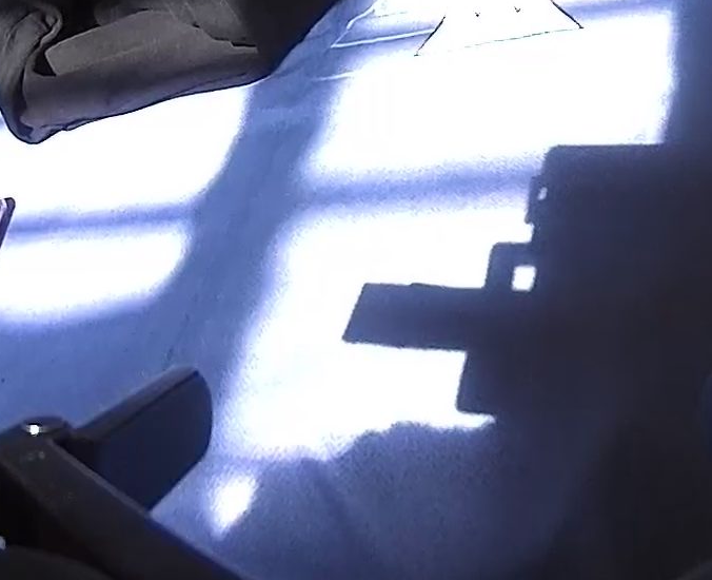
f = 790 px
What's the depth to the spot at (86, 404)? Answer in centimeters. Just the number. 31.9
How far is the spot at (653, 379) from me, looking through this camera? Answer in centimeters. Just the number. 22.8
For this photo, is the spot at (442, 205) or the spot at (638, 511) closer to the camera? spot at (638, 511)
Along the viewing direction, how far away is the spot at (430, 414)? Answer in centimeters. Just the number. 25.4
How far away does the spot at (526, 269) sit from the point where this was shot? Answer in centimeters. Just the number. 27.9
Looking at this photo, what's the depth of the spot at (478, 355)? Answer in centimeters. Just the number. 26.1
